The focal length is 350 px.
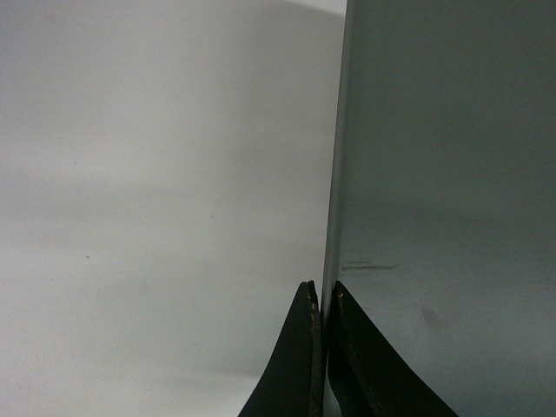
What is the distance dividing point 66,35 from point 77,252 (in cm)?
13.3

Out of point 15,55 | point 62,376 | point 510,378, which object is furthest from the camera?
point 15,55

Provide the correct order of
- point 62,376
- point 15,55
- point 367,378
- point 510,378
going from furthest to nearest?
point 15,55 > point 62,376 > point 510,378 > point 367,378

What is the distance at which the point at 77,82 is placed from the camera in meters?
0.21

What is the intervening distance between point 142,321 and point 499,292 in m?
0.16

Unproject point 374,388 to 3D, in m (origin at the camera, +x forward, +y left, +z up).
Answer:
(0.064, -0.016, -0.032)

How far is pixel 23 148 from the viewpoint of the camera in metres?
0.19

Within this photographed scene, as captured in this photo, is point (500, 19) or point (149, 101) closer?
point (500, 19)

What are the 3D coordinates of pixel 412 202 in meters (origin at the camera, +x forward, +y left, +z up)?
(0.112, -0.040, 0.004)

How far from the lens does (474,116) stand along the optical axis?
123 mm

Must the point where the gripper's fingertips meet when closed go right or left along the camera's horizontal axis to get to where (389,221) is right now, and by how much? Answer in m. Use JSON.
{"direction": "right", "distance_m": 0.024}

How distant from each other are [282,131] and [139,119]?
3.38 inches

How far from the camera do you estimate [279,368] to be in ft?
0.22

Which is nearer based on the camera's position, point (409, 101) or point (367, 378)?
point (367, 378)

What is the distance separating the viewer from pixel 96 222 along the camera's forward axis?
18.9cm

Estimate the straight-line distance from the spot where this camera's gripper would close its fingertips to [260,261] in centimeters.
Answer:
10.2

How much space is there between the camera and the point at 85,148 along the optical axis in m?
0.20

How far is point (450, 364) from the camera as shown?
0.11m

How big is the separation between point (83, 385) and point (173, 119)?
150 millimetres

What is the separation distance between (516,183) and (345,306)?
0.277 ft

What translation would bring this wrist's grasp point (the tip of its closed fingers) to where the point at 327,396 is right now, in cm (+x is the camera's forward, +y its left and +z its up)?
(-0.8, -0.2, -2.5)

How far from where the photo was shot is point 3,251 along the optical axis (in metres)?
0.18

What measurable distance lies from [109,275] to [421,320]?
0.15 m

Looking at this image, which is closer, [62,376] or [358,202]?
[358,202]

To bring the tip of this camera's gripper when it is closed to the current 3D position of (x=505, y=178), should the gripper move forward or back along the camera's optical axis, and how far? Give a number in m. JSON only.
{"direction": "forward", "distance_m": 0.023}

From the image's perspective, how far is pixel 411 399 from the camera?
0.06 metres

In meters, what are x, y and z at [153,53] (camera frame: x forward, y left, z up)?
(0.220, 0.084, 0.102)
